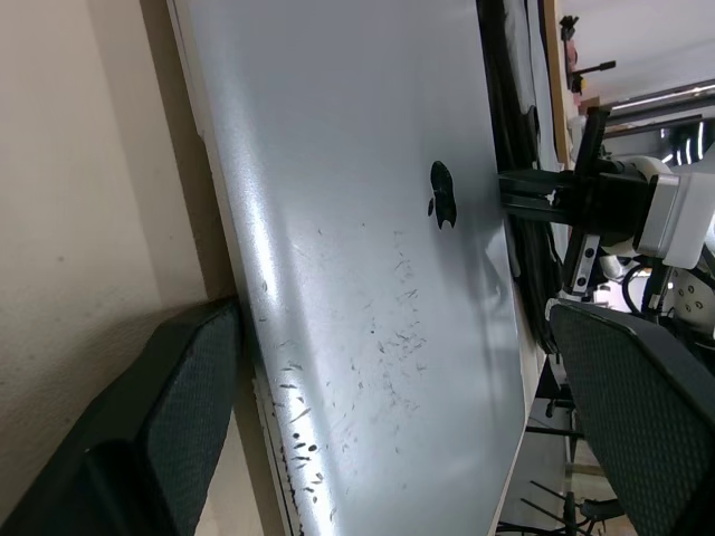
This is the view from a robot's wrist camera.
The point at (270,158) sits 0.090 m from the camera.
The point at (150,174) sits 0.087 m from the camera.
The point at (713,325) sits 0.296 m from the camera.
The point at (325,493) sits 0.100 m from the camera.
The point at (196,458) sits 0.072 m from the camera.
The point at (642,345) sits 0.069 m from the camera.
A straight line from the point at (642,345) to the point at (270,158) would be 0.075 m long.
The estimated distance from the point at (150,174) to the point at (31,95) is 0.022 m.
